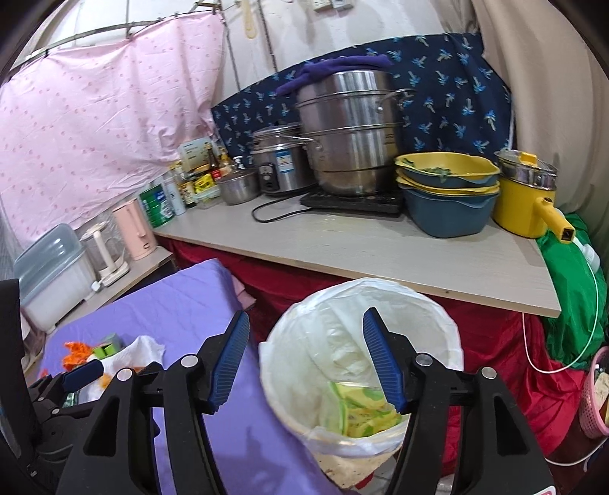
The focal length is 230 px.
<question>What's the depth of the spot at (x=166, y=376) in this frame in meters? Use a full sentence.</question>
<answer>The depth of the spot at (x=166, y=376) is 0.062 m.</answer>
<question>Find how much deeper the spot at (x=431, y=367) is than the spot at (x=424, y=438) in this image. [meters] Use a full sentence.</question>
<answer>From the viewpoint, the spot at (x=431, y=367) is farther than the spot at (x=424, y=438) by approximately 0.026 m.</answer>
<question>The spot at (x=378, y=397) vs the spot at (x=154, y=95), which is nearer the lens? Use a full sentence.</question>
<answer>Comparing the spot at (x=378, y=397) with the spot at (x=154, y=95), the nearer to the camera is the spot at (x=378, y=397).</answer>
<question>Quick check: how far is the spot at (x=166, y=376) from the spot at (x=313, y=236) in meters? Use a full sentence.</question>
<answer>distance from the spot at (x=166, y=376) to the spot at (x=313, y=236) is roughly 0.480 m</answer>
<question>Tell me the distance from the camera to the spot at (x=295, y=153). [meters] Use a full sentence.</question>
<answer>From the look of it, the spot at (x=295, y=153) is 0.751 m from the camera.</answer>
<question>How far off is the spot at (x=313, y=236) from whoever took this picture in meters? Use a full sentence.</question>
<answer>Looking through the camera, the spot at (x=313, y=236) is about 0.531 m away.</answer>
